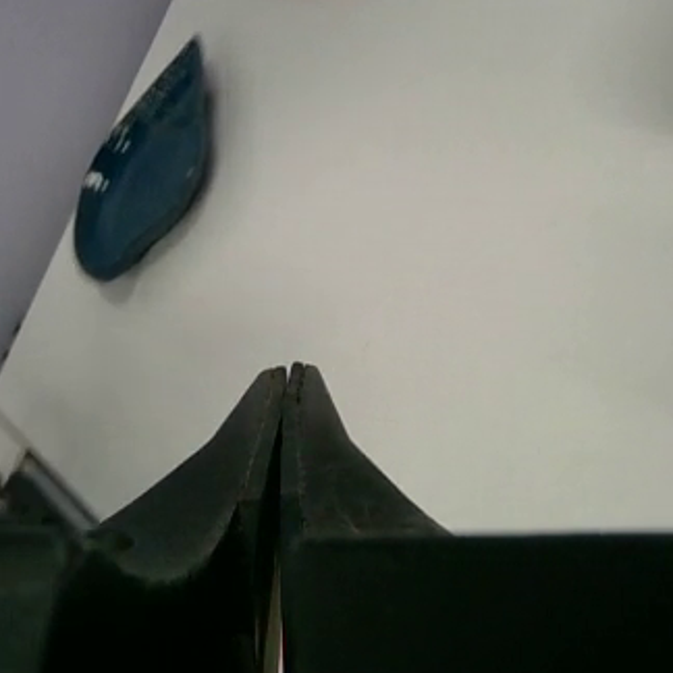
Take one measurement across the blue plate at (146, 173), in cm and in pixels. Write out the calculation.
Real size ~ 17.0 cm
Edges: (78, 255), (209, 102)
Size in the image = sqrt((209 - 78)**2 + (255 - 102)**2) = 201 px
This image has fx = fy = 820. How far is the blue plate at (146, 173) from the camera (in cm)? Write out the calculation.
Distance from the camera = focal length * real size / size in the image = 820 * 17.0 / 201 = 69.4 cm
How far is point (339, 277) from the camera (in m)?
0.500
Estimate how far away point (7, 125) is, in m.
0.789
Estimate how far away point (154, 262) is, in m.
0.654
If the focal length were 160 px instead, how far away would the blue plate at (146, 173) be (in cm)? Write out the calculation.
Distance from the camera = focal length * real size / size in the image = 160 * 17.0 / 201 = 13.5 cm
